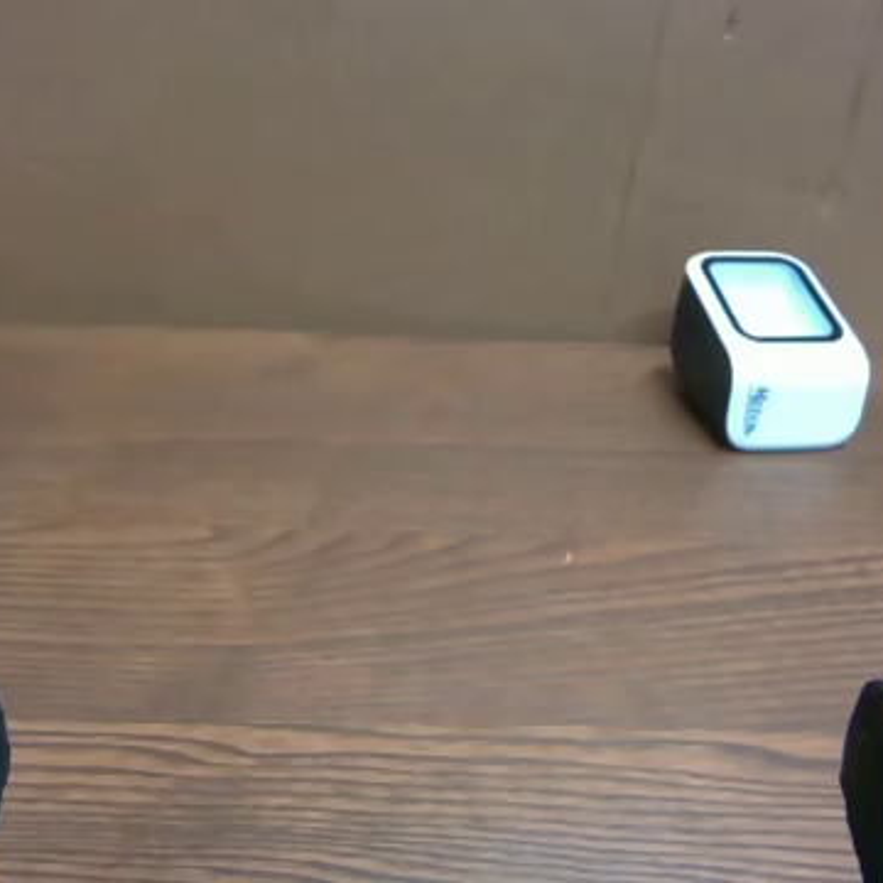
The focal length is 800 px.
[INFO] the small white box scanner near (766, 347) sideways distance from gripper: Right by 210 mm
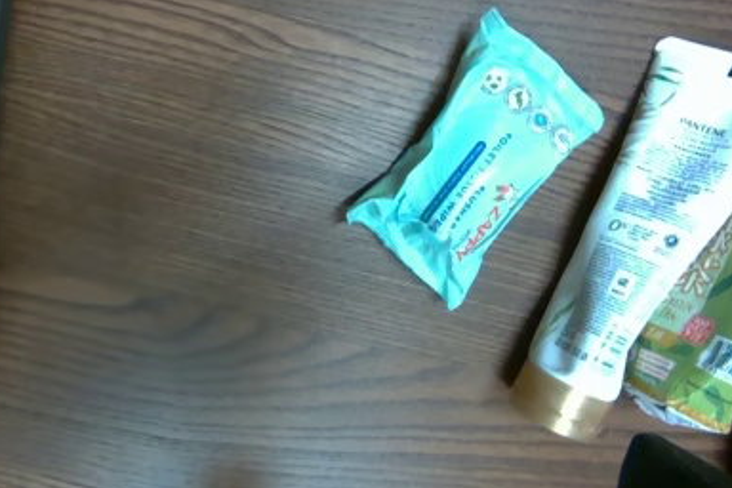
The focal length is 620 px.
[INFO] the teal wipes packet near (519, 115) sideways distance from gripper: Right by 117 mm
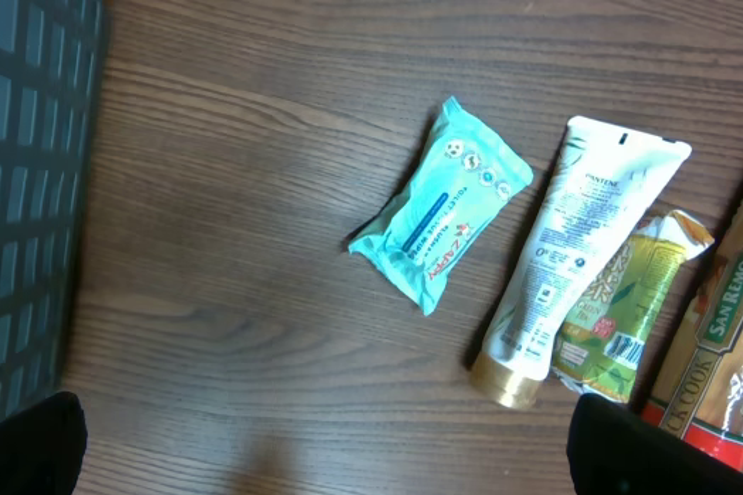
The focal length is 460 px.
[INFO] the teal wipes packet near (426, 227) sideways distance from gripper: Right by 72 mm
